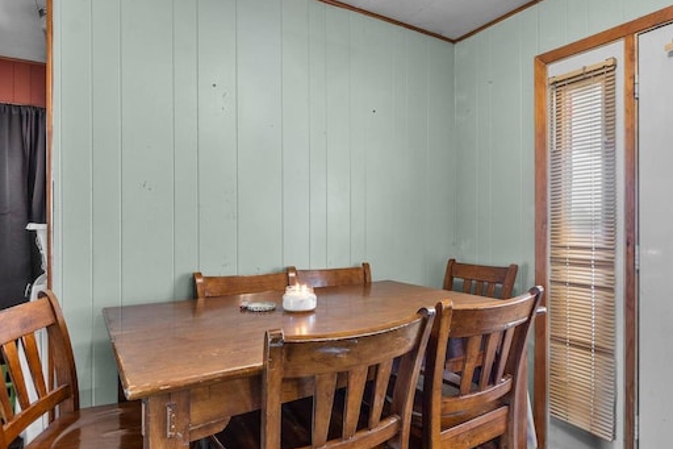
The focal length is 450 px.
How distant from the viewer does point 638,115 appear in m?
2.06

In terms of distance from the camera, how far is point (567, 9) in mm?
2395

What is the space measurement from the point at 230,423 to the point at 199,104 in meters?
1.50

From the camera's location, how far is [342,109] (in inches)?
106

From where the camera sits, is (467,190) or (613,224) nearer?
(613,224)

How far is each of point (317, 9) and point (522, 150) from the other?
147 centimetres

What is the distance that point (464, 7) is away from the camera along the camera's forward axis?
2.67 m

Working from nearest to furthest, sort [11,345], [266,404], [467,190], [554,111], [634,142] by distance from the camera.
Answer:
1. [266,404]
2. [11,345]
3. [634,142]
4. [554,111]
5. [467,190]

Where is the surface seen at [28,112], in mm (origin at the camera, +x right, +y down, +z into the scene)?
(-2302, -838, 3452)

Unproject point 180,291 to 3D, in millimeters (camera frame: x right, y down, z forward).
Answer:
(-748, 323, 2199)

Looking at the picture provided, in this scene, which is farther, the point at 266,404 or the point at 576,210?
the point at 576,210

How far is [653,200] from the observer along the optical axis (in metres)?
2.01

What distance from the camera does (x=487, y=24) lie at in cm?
287

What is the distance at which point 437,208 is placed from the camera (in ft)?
10.0

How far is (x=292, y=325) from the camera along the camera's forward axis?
158 cm

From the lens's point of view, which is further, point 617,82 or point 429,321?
point 617,82

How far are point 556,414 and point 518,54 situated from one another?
209cm

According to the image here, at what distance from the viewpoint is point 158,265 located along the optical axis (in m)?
2.15

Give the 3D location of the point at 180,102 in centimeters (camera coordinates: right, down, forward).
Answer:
(-75, -60, 221)

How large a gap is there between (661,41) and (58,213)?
9.16ft

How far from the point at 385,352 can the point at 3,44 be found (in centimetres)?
358

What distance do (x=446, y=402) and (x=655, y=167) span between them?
1.52 m

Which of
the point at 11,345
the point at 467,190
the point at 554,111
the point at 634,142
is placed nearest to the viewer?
the point at 11,345
